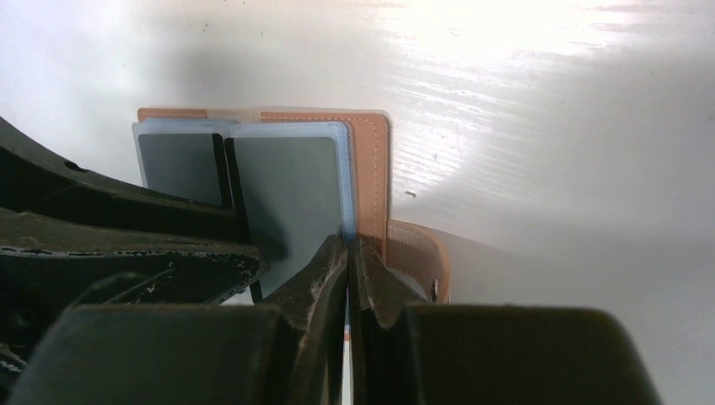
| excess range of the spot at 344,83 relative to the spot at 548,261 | 22 millimeters |
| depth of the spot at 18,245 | 107 millimeters |
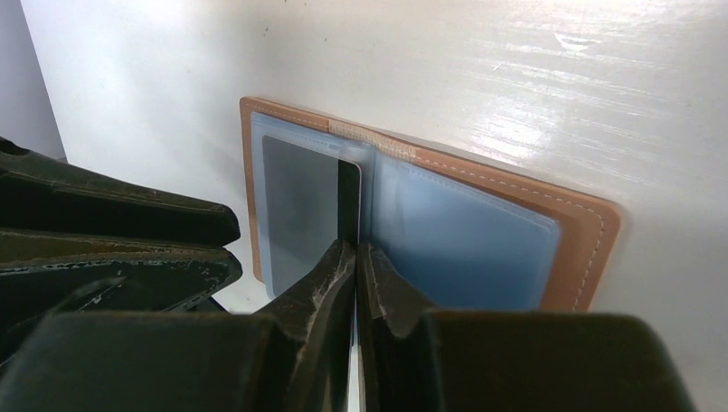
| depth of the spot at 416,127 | 126 millimeters |
